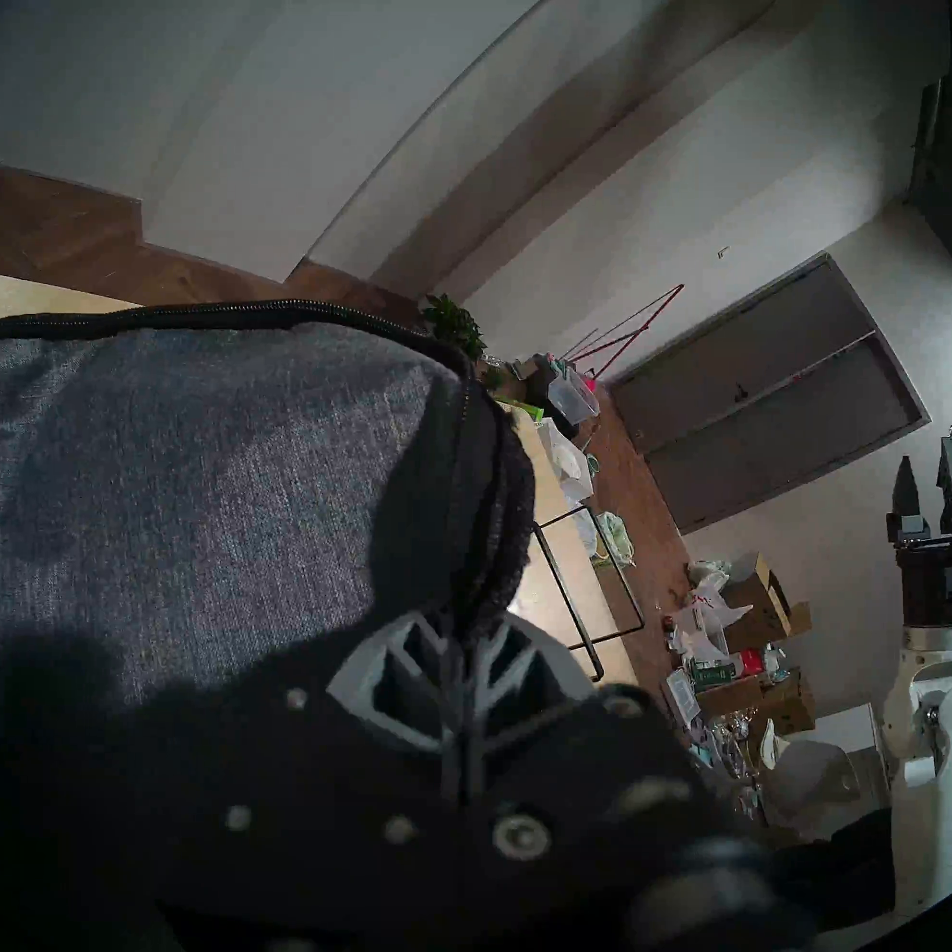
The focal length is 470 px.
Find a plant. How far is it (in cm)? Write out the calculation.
Position in the image: (452, 325)
Endpoints: (428, 306), (484, 349)
Apparent size = sqrt((484 - 428)**2 + (349 - 306)**2) = 71 px
Actual size ~ 30.6 cm
Depth = focal length * actual size / apparent size = 470 * 30.6 / 71 = 202.6 cm
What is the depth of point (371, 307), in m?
1.972
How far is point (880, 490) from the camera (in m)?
3.061
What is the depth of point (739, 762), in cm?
261.1
